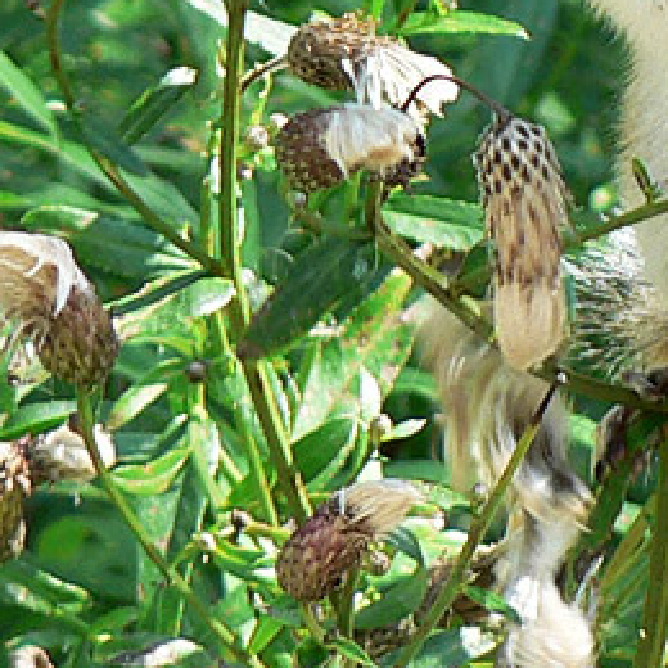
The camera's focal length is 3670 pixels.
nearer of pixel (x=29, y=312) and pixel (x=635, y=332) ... pixel (x=29, y=312)
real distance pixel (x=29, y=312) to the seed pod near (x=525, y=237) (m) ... 0.052
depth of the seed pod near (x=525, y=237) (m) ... 0.362
